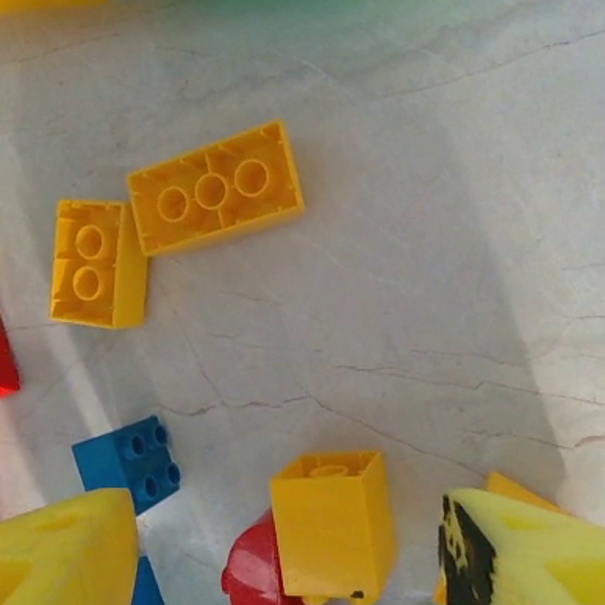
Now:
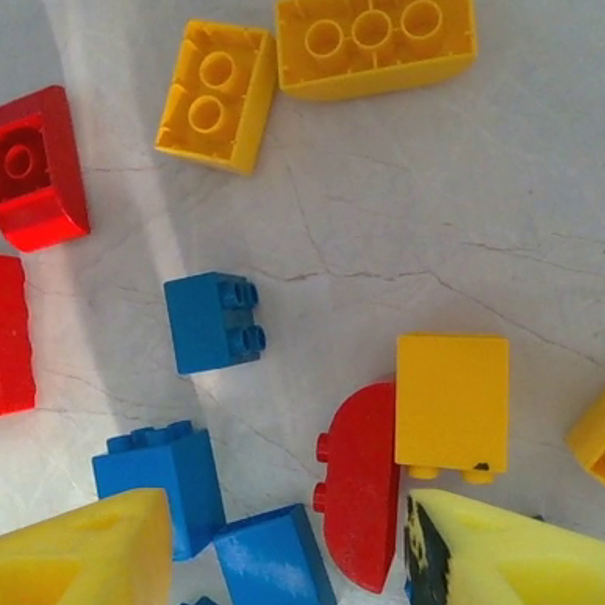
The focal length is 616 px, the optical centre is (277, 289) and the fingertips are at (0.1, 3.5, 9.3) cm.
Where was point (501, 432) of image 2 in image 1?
[369, 561]
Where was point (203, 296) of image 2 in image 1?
[105, 455]
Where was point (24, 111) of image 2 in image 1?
out of view
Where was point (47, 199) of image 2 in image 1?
out of view
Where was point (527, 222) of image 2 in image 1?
[387, 342]
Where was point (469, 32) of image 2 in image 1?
[292, 186]
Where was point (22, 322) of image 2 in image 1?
out of view
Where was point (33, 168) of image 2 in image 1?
out of view
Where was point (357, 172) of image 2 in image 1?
[234, 310]
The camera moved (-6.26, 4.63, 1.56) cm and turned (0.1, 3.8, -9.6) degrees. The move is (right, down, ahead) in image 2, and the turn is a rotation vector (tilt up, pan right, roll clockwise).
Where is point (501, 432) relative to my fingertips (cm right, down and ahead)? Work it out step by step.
Same point in image 1: (369, 561)
Lens distortion: small
Corrected for the turn = (369, 561) rotated by (-0.1, -3.8, 9.6) degrees = (281, 569)
Parallax in x = 281 − 501 = -220 px
Pixels from centre = 281 − 277 = 4 px
Depth = (focal length × move right − pixels from centre × move ahead) ÷ parallax = (616 × (-6.26) − 4 × 1.56) ÷ (-220) = (-3856.16 − 6.24) ÷ (-220) = -3862.4 ÷ (-220) = 17.6 cm
Right of the camera = (x − centre x) × depth ÷ focal length = (501 − 277) × 17.6 ÷ 616 = 6.4 cm
Down from the camera = (y − centre y) × depth ÷ focal length = (432 − 289) × 17.6 ÷ 616 = 4.1 cm
From the fingertips = (right, down, depth) − fingertips = (6.4, 4.1, 17.6) − (0.1, 3.5, 9.3) = (6.3, 0.6, 8.3) cm
Would the fingertips close on that exact spot? no
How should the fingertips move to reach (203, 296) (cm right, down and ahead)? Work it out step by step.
Same point in image 1: (105, 455)
Lens distortion: small
Corrected for the turn = (105, 455) rotated by (-0.1, -3.8, 9.6) degrees = (34, 425)
Parallax in x = 34 − 203 = -169 px
Pixels from centre = 34 − 277 = -243 px
Depth = (focal length × move right − pixels from centre × move ahead) ÷ parallax = (616 × (-6.26) − (-243) × 1.56) ÷ (-169) = (-3856.16 − (-379.08)) ÷ (-169) = -3477.08 ÷ (-169) = 20.6 cm
Right of the camera = (x − centre x) × depth ÷ focal length = (203 − 277) × 20.6 ÷ 616 = -2.5 cm
Down from the camera = (y − centre y) × depth ÷ focal length = (296 − 289) × 20.6 ÷ 616 = 0.2 cm
From the fingertips = (right, down, depth) − fingertips = (-2.5, 0.2, 20.6) − (0.1, 3.5, 9.3) = (-2.6, -3.3, 11.3) cm
Would the fingertips close on that exact spot? no
